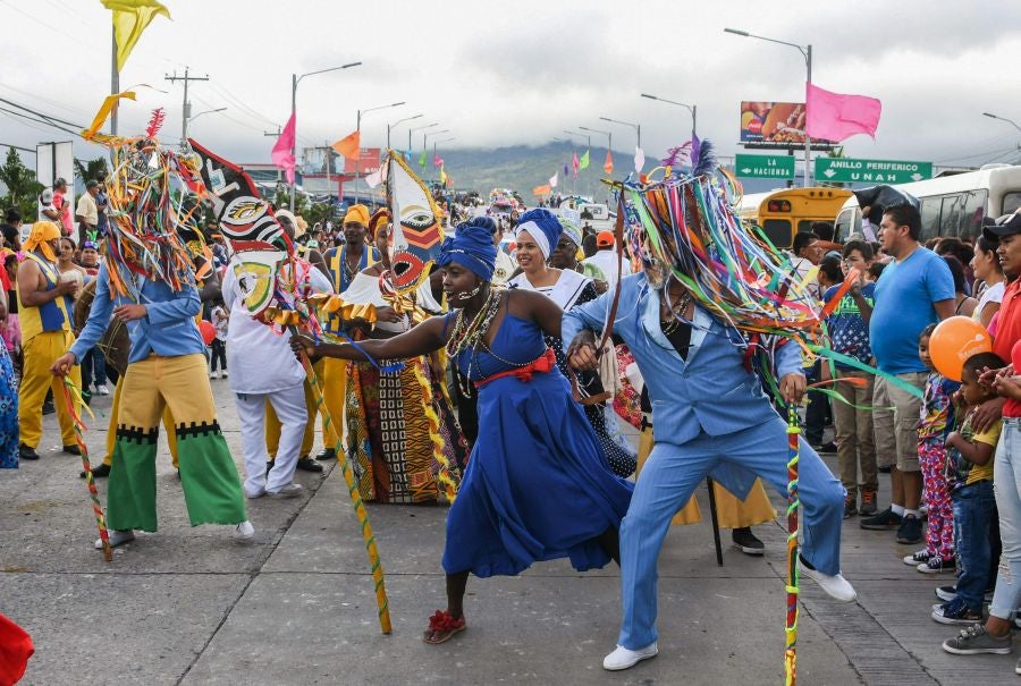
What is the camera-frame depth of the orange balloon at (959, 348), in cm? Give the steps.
Opposite edges: (934, 367), (980, 322)
Actual size across the line of sight ≈ 28.9 cm
Size in the image = sqrt((980 - 934)^2 + (367 - 322)^2) = 64 px
Focal length ≈ 1010 px
Distance = focal length * actual size / size in the image = 1010 * 28.9 / 64 = 456.1 cm
